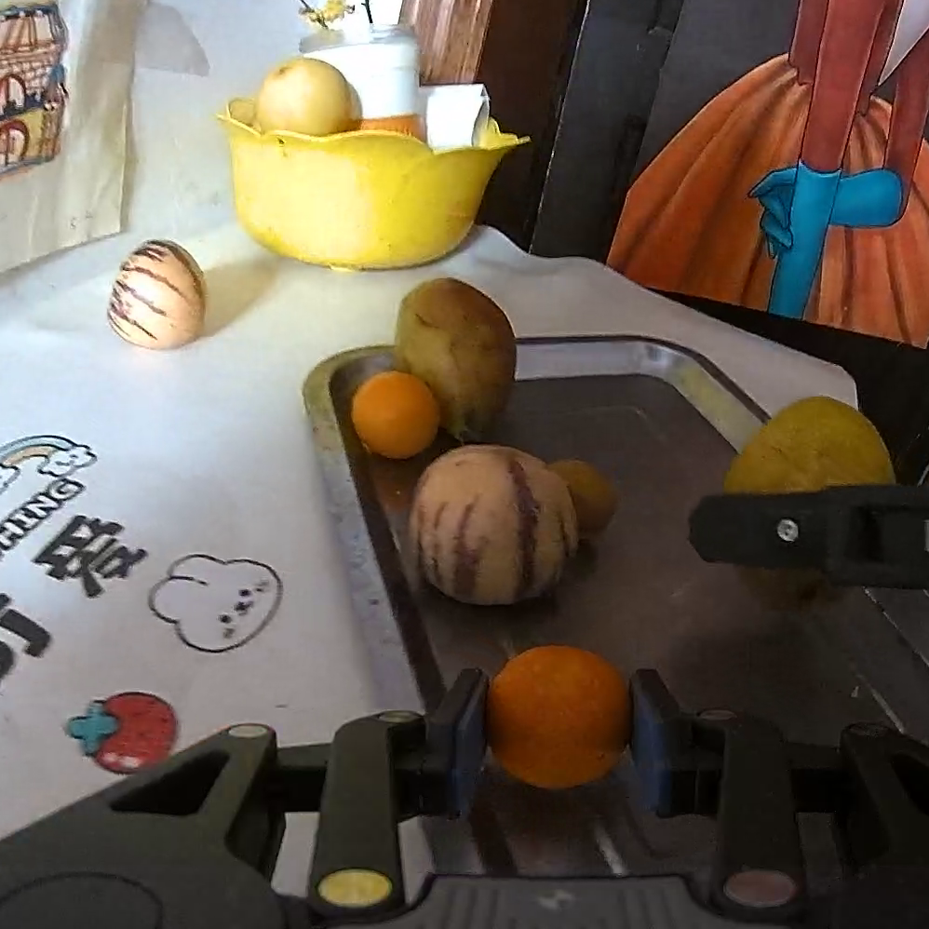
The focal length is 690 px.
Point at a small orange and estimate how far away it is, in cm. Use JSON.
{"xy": [558, 716], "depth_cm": 13.4}
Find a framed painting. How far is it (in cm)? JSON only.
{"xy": [813, 109], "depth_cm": 71.2}
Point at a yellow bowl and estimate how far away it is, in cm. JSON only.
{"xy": [356, 193], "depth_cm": 35.9}
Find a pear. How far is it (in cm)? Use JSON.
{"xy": [808, 444], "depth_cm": 18.8}
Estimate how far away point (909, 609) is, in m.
0.234
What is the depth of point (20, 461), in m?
0.210
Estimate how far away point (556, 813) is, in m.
0.161
